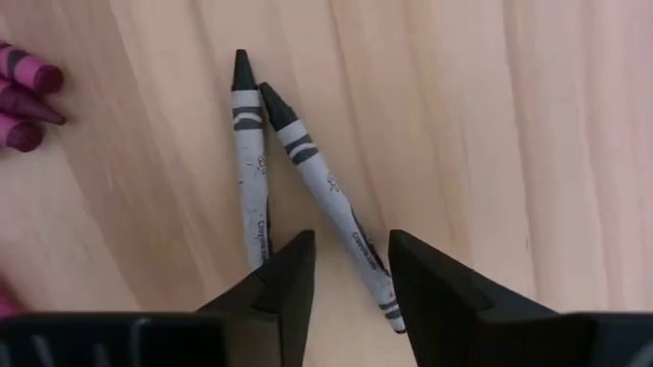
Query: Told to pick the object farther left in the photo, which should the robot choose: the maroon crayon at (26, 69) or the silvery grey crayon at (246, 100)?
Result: the maroon crayon
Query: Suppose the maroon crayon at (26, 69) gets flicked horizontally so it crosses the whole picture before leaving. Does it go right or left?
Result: right
